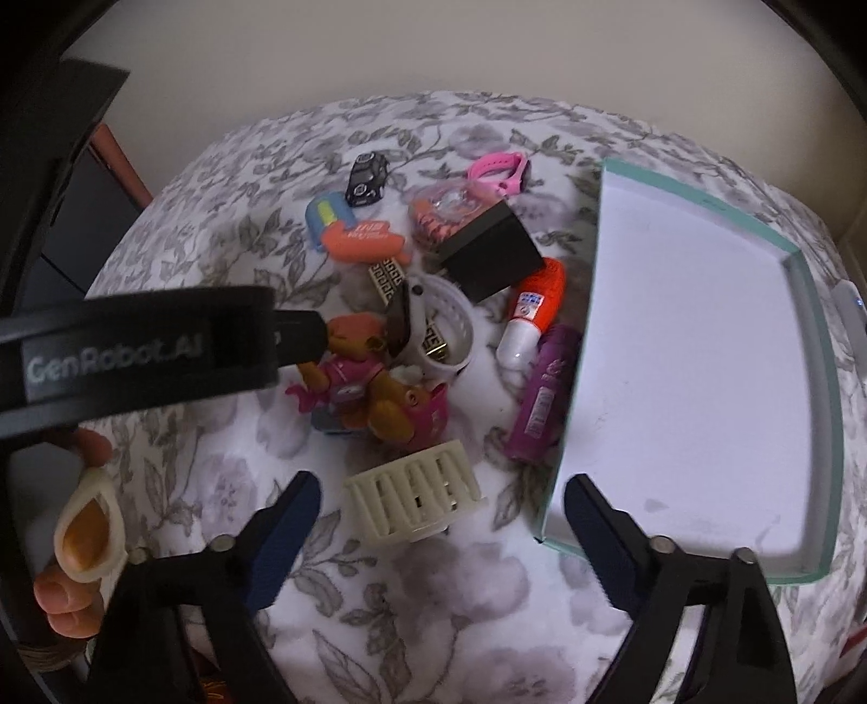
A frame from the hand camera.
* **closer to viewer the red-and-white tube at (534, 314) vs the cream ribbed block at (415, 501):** cream ribbed block
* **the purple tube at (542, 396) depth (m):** 0.167
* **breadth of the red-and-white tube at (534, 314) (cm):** 2.5
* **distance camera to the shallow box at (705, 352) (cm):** 16.7
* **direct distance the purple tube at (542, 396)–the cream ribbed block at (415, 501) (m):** 0.085
